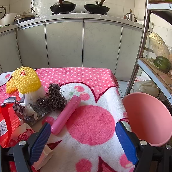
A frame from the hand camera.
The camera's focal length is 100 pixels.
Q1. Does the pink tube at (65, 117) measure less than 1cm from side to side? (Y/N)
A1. N.

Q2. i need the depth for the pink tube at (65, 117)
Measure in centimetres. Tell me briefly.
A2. It's 20.5cm away.

